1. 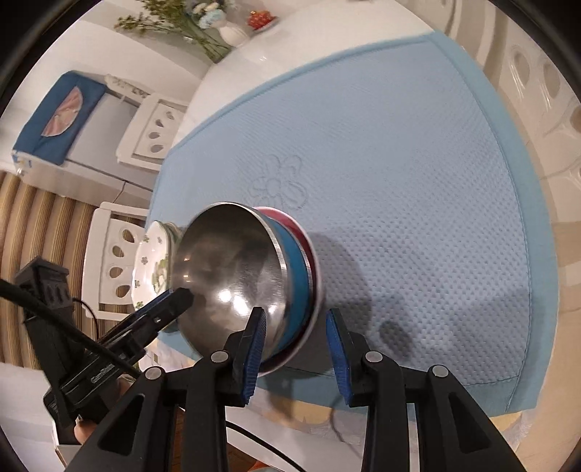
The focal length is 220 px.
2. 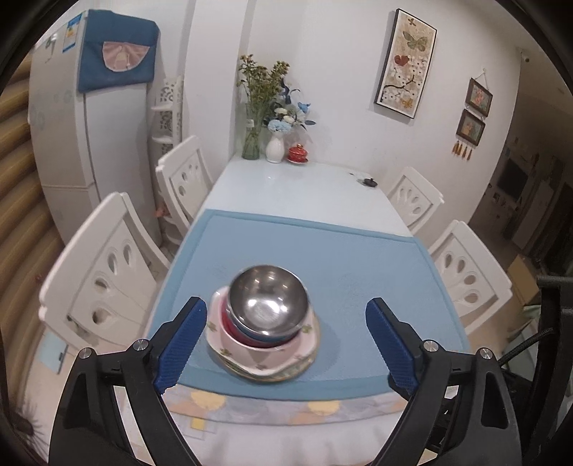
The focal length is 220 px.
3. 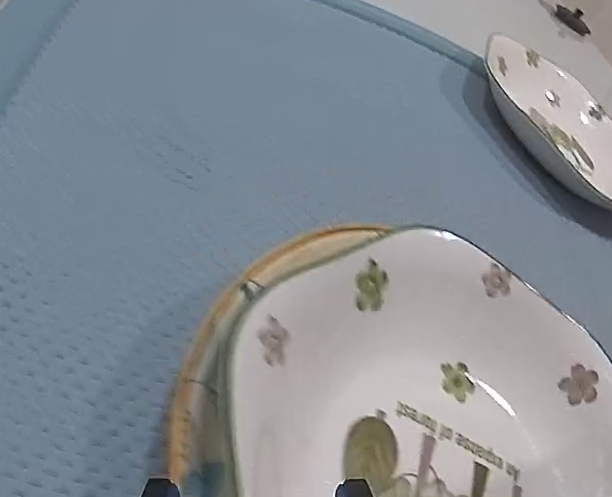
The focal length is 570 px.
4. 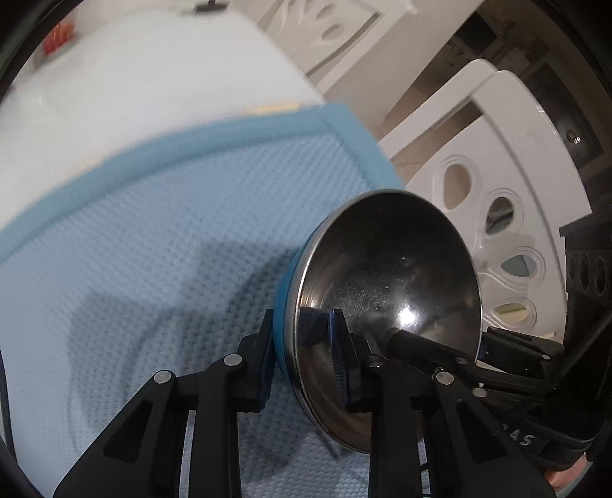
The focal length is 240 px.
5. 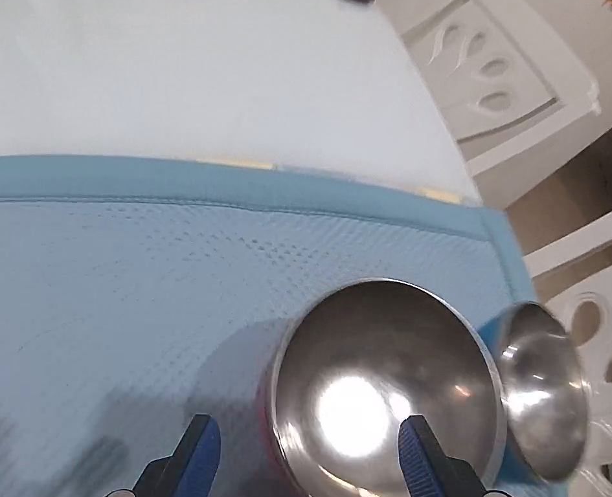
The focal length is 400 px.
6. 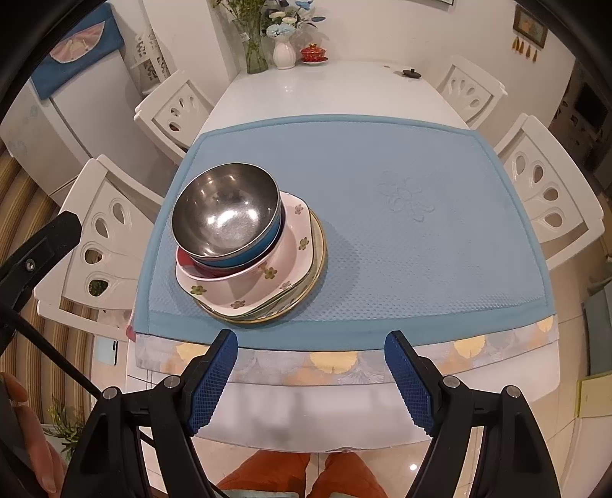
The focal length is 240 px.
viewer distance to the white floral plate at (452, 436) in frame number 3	19 centimeters.
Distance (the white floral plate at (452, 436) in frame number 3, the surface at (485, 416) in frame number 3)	2 centimeters.
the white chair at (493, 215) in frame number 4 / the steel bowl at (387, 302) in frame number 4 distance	19 centimeters.
